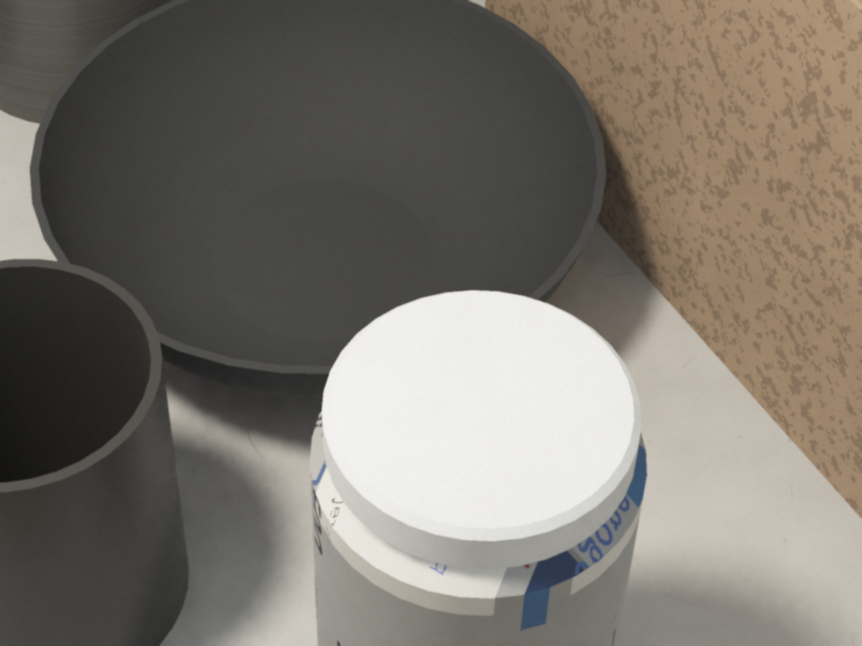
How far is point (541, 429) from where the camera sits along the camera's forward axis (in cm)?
44.6

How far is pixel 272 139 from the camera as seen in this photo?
0.708 meters

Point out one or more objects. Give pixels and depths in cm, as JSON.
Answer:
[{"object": "bowl", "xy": [313, 173], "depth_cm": 70.4}]

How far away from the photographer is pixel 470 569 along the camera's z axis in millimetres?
439

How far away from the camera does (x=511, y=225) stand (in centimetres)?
67.5

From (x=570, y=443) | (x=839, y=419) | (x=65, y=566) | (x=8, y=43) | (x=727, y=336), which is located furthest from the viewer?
(x=8, y=43)

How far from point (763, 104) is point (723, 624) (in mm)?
157

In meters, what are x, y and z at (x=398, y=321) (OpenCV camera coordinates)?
(-0.008, 0.000, 0.467)

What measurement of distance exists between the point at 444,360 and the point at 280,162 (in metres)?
0.262

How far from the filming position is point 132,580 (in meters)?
0.543

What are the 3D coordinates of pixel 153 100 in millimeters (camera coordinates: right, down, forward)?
(-99, -79, 691)

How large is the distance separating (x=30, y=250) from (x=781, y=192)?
26.6 centimetres

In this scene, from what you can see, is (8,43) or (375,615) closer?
(375,615)

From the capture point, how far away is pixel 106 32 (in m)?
0.695

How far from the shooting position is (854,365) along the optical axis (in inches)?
22.97

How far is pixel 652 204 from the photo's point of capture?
25.83 inches

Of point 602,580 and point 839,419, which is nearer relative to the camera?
point 602,580

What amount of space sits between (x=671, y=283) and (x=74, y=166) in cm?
20.8
